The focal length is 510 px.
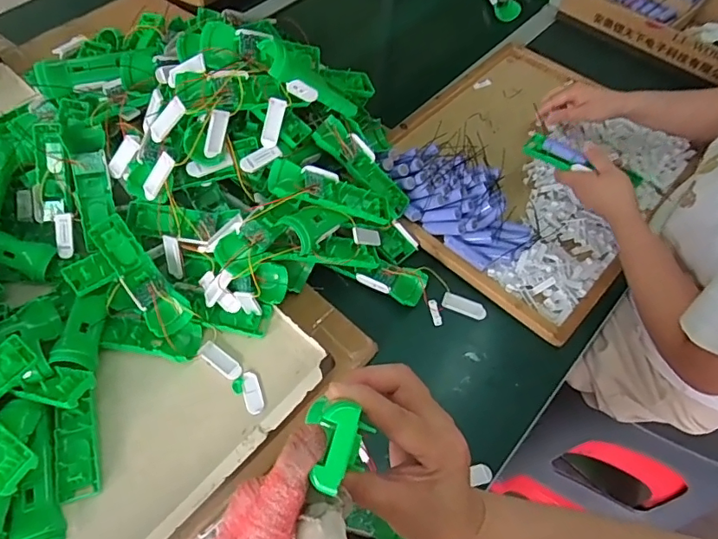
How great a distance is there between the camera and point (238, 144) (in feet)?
1.948

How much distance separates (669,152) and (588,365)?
320mm

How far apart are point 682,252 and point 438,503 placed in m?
0.451

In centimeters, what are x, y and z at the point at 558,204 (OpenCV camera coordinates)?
(27.6, -9.1, 71.9)

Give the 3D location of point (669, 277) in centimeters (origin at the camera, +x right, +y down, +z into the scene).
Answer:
(34.0, 0.9, 57.5)

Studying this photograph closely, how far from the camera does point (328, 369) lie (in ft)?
1.839

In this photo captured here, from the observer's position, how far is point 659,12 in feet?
2.613

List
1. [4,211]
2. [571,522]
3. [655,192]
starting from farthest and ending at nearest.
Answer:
[655,192] > [4,211] > [571,522]

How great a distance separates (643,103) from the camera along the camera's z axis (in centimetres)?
92.6

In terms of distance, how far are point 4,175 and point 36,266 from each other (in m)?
0.133

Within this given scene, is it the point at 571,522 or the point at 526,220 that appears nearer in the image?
the point at 571,522

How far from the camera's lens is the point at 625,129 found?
2.540 ft

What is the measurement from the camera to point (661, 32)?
0.764 meters

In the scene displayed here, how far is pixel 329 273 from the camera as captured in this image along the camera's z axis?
0.641m

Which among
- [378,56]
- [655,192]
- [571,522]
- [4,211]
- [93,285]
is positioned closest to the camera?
[571,522]

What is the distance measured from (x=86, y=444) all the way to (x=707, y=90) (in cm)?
96.3

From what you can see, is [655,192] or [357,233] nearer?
[357,233]

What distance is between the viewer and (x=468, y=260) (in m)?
0.665

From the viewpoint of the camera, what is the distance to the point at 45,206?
600 mm

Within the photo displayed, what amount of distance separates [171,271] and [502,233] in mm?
425

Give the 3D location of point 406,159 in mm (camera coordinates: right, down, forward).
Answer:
(65, -152, 701)

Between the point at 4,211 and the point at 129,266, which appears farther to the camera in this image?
the point at 4,211

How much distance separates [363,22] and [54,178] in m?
0.802
